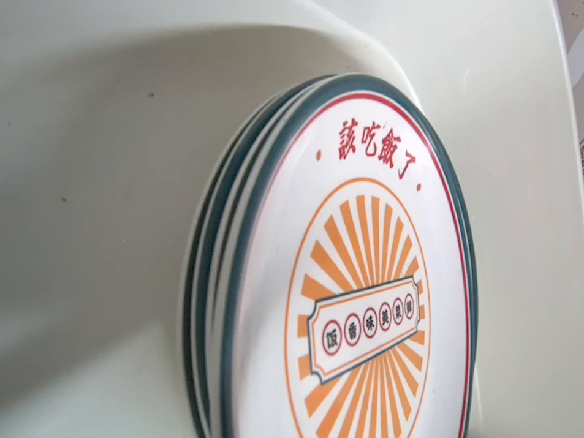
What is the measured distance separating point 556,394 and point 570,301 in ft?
0.196

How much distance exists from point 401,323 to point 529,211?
10.6 centimetres

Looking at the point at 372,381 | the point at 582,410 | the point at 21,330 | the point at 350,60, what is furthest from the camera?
the point at 582,410

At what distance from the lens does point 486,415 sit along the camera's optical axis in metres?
0.265

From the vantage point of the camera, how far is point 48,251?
0.363ft

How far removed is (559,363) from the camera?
0.758 ft

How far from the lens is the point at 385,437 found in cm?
16.7

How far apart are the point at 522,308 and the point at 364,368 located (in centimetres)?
13.9

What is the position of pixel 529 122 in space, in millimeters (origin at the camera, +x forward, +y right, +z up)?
(206, 126, 47)

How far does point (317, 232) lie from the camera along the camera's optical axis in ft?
0.487

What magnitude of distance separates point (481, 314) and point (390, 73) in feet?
0.512

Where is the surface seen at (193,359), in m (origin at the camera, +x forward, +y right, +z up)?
(0.111, -0.025, -0.035)

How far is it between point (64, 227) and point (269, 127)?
0.060 meters

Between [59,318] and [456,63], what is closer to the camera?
[59,318]

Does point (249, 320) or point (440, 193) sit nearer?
point (249, 320)

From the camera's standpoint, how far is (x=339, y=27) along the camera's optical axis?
173 mm

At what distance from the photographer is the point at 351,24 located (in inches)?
6.82

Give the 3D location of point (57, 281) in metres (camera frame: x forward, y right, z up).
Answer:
(0.112, -0.057, -0.015)

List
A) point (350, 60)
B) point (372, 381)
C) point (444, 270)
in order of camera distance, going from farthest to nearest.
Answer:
point (444, 270)
point (350, 60)
point (372, 381)

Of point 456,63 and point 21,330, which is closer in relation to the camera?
point 21,330

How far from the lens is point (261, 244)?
0.409 ft

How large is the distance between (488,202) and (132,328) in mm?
200

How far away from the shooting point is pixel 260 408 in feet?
0.399
